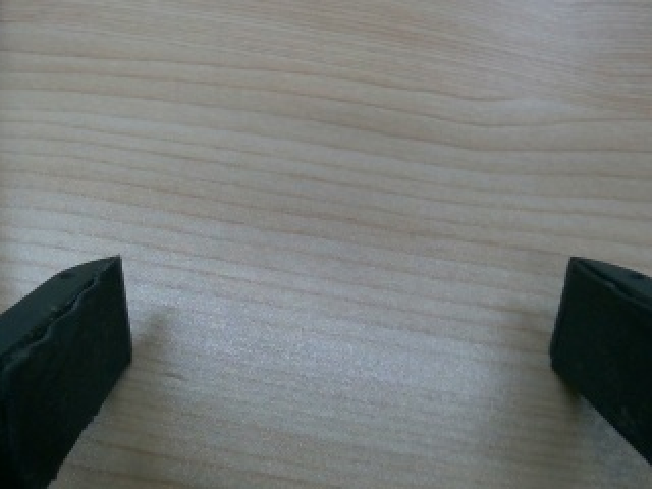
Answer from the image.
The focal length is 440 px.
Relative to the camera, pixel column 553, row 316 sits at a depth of 10.5 centimetres.
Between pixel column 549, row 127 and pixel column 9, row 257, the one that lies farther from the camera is pixel column 549, row 127.
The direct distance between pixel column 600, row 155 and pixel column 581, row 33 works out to 5.2 centimetres.
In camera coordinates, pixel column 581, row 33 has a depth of 15.1 centimetres.
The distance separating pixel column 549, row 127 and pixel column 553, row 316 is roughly 5.8 centimetres.
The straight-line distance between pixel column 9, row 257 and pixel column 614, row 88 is 17.6 centimetres.
